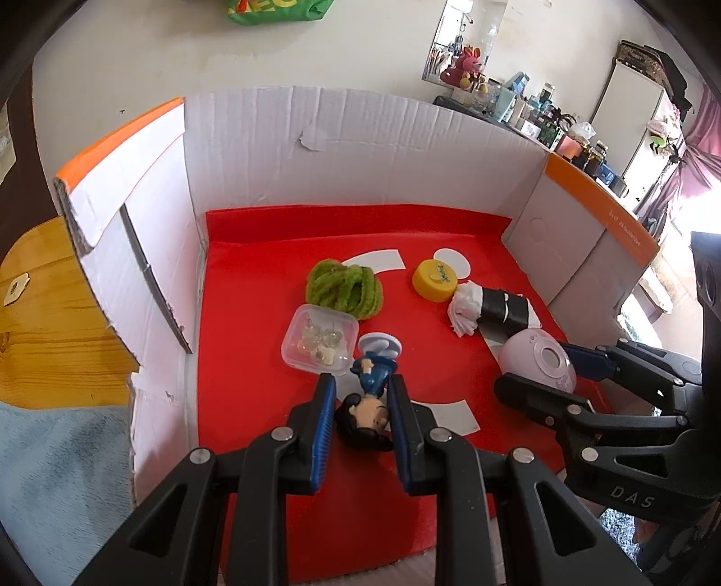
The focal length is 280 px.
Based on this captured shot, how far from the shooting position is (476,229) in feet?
0.736

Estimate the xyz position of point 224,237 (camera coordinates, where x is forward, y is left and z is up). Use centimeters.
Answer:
(16.5, 9.2, 5.1)

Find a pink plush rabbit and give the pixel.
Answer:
(464, 70)

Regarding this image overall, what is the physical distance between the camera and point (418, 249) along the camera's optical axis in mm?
204

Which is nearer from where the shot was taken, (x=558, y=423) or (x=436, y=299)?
(x=558, y=423)

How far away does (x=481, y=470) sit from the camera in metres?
0.060

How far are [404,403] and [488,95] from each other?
1.254 m

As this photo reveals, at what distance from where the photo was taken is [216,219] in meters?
0.155

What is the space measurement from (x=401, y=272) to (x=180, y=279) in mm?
138

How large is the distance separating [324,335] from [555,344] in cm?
13.0

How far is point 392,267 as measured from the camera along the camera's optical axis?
0.188 m

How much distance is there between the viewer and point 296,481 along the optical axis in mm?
65

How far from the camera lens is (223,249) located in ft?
0.550

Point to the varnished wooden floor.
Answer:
[49,315]

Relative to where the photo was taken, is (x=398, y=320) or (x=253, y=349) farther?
(x=398, y=320)

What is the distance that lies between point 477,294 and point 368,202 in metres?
0.097

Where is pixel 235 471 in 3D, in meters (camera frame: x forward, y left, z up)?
(0.065, 0.037, -0.046)

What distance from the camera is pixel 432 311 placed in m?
0.171

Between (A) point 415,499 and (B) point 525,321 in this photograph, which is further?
(B) point 525,321
